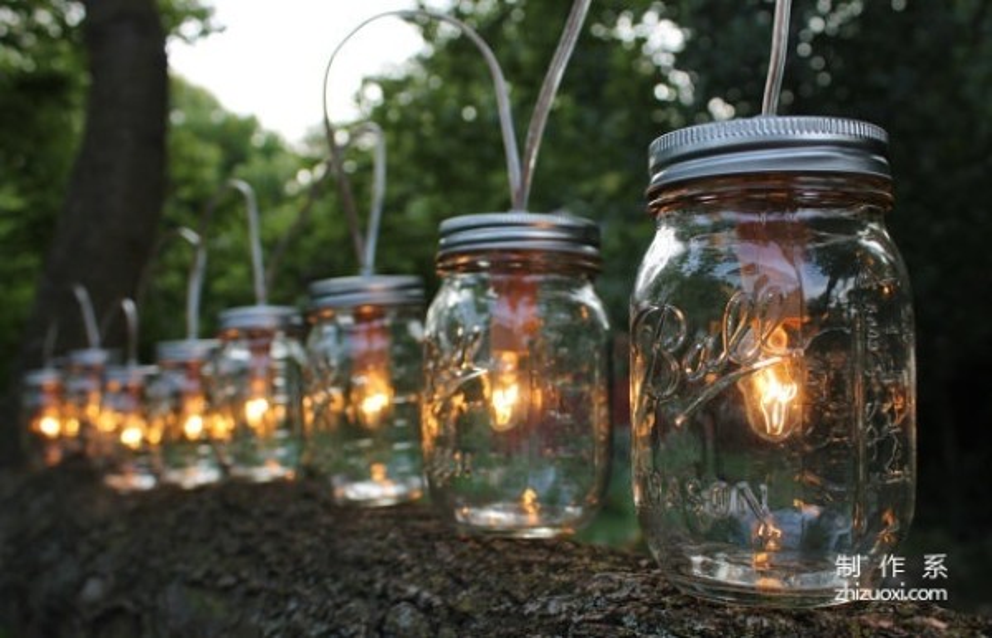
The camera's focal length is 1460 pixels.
Let me know the depth of the glass mason jar at (772,362). (in cm) Digits only.
41
Give the 3D distance separating the glass mason jar at (772,362) and the metal jar lid at (769,149). (in cm) Digits only.
6
So how far away from us is the metal jar lid at (769,149) in this picture (cm)? Digits only.
41
does the camera sit more than 21 cm from the spot at (776,182)
Write 1 for yes and 0 for no.
1
Straight-line distance, the spot at (505,268) to the spot at (776,182) (cm)? Digits only.
16
